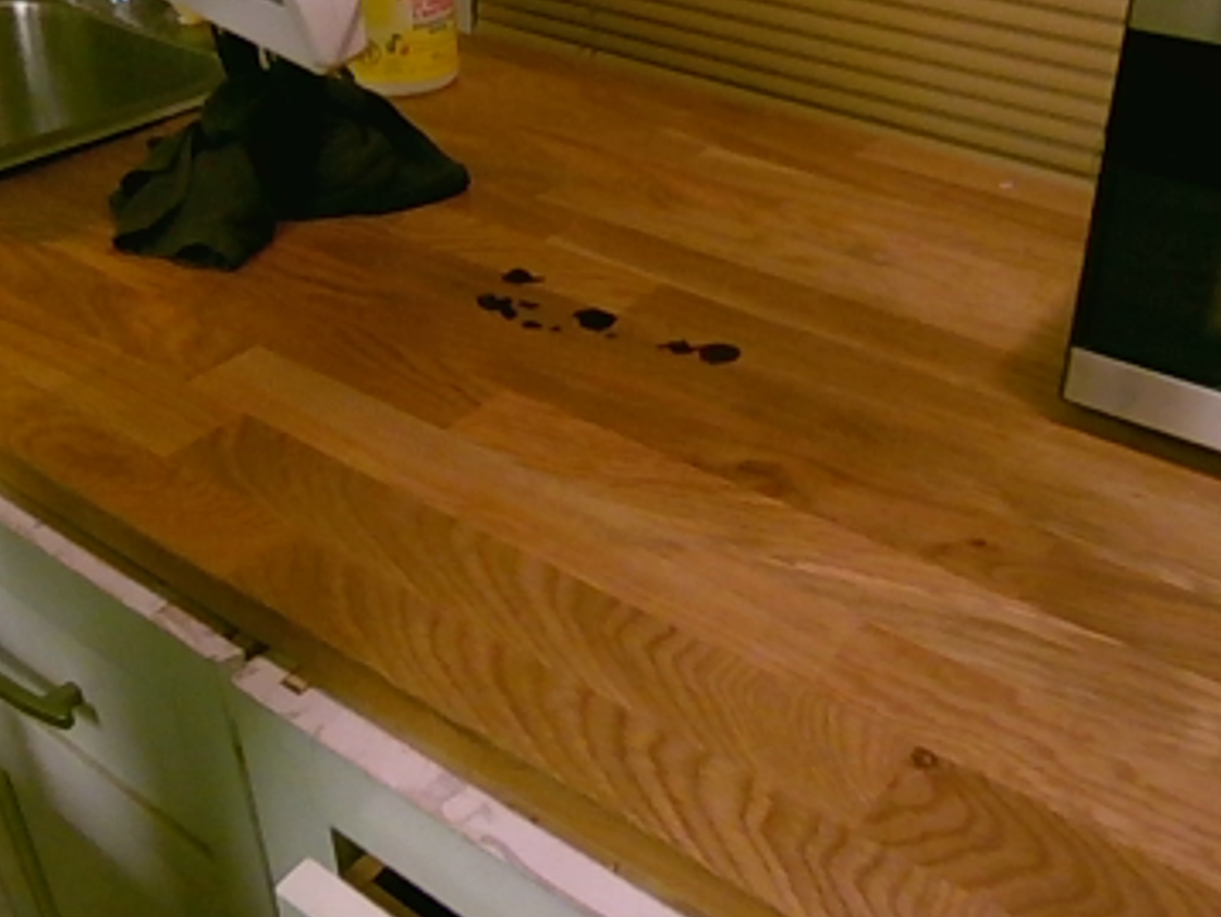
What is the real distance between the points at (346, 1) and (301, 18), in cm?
3.1
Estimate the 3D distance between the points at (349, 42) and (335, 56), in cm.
1.2
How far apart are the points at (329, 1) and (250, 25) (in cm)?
8.0
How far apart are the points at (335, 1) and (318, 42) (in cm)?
2.7
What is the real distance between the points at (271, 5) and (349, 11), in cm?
5.0
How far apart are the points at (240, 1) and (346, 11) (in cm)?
8.3
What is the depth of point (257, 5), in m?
0.839
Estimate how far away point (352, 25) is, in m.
0.827
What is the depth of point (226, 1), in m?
0.865
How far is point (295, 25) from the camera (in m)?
0.819
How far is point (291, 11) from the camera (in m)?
0.813
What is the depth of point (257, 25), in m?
0.853
